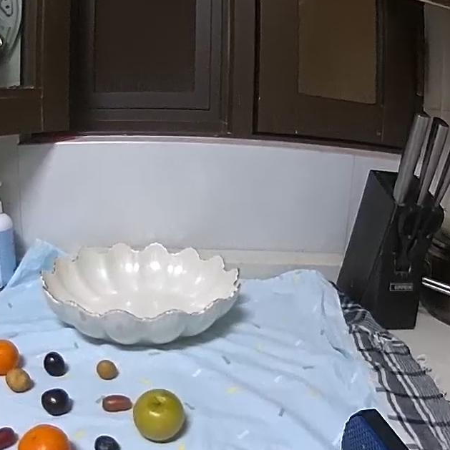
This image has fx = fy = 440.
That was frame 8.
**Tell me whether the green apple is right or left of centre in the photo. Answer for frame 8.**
left

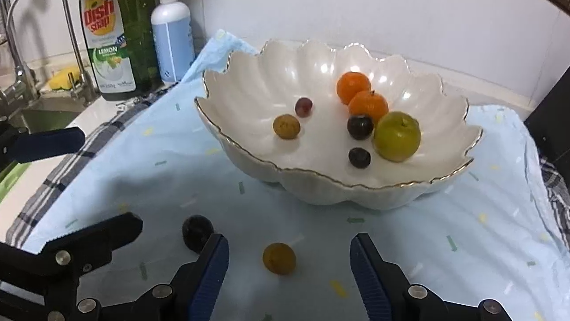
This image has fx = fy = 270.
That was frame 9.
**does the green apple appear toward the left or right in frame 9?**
right

